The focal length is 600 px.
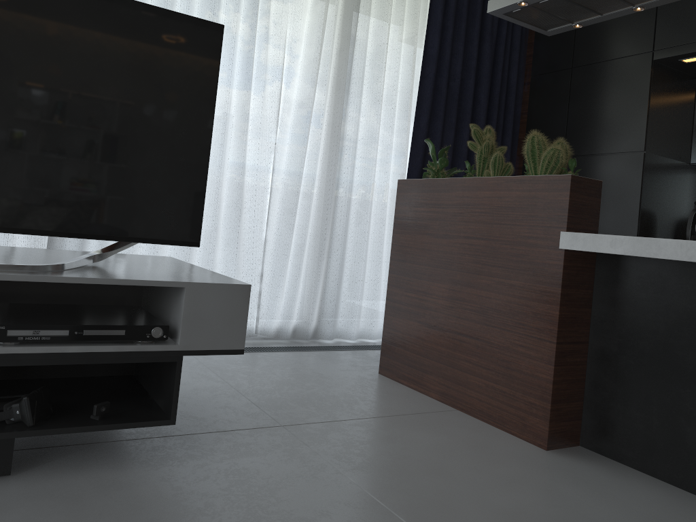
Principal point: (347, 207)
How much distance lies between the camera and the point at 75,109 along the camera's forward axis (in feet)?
5.49

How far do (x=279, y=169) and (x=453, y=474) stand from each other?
2.08 m

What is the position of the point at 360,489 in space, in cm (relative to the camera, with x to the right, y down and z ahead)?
(3, 76, 161)

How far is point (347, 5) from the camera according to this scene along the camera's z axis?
3674 mm

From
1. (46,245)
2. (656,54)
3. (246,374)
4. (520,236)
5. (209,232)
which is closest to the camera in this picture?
(520,236)

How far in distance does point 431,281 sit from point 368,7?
190 centimetres

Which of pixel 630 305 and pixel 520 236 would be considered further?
pixel 520 236

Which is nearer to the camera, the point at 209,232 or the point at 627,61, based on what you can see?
the point at 209,232

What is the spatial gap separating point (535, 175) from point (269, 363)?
1.56 m

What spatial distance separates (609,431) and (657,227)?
75.6 inches

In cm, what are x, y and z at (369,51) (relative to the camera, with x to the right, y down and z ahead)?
(14, -99, 380)

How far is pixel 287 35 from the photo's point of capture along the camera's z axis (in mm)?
3463

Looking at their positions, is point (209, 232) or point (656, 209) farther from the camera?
point (656, 209)

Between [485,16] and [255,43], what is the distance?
1.73 m

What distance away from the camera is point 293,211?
3457 mm

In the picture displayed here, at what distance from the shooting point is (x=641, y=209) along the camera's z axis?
3517 mm

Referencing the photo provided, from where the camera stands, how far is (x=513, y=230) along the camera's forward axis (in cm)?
231

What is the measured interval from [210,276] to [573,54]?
10.4 ft

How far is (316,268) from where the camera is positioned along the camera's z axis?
11.7 ft

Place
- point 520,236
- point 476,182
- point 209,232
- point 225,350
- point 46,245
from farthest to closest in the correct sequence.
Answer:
1. point 209,232
2. point 46,245
3. point 476,182
4. point 520,236
5. point 225,350

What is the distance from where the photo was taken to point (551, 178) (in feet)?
7.16

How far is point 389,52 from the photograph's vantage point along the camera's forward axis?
3.88 metres

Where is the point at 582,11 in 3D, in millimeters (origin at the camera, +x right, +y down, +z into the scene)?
(1082, -907, 2774)
